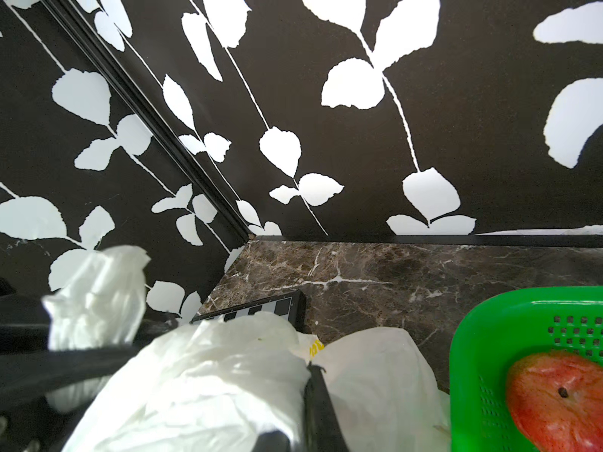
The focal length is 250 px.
**Tell me the distance from the viewpoint to the spot at [16, 275]. Report lengths in centimeters. Roughly is fine.**
45

**Tell me the distance from the viewpoint to the spot at [473, 238]. Report lengths in centimeters. Roughly is fine.**
39

**Tell me the distance from the viewpoint to the spot at [517, 216]. Report lengths in centimeters. Roughly is fine.**
36

**Tell me the distance from the viewpoint to the spot at [572, 128]. Report lengths in centimeters. Roughly is fine.**
27

**Tell me the distance from the viewpoint to the spot at [406, 290]. Report lengths in centimeters. Roughly is fine.**
38

**Tell me the distance from the viewpoint to the spot at [116, 36]. Report lengths in centimeters. Roughly is fine.**
50

**Please tell me the depth of the spot at [235, 290] as seen from the camera. Report lengths in centimeters. Roughly is fine.**
60

